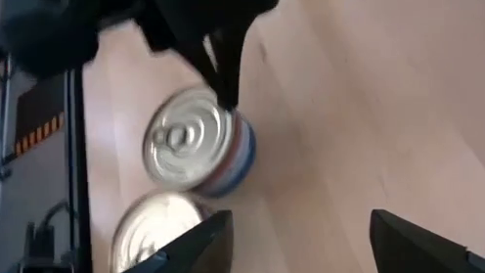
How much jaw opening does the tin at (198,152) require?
About 9.2 cm
